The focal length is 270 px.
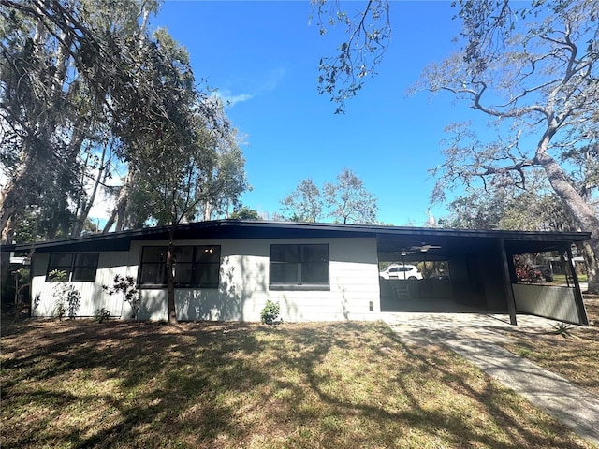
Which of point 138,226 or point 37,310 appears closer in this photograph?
point 37,310

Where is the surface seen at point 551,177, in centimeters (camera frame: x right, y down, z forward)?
(831, -156, 894)

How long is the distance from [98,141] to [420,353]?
25.4 ft

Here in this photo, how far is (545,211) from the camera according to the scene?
18.9 m

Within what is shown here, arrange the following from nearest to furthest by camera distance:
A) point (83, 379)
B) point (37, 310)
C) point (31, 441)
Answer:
point (31, 441)
point (83, 379)
point (37, 310)

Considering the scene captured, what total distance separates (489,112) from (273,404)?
42.1ft

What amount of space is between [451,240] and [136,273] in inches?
401

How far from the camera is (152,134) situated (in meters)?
5.19

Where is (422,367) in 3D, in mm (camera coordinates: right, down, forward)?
(2068, 2398, 4559)

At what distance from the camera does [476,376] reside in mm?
4164

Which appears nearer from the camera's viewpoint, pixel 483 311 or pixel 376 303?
pixel 376 303

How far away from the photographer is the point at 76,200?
26.0ft

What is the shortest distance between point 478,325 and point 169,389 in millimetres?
7587

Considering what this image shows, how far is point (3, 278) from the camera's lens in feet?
32.9

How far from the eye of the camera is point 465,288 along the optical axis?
37.6 feet

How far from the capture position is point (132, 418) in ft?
10.3

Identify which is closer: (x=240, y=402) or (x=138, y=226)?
(x=240, y=402)

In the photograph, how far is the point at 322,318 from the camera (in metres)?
8.01

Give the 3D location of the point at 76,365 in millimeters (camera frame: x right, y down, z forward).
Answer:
(-3869, 2441, 4703)

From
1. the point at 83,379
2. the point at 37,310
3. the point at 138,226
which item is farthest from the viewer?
the point at 138,226

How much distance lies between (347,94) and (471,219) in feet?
80.7

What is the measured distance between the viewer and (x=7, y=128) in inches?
216

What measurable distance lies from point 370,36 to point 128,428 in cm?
569
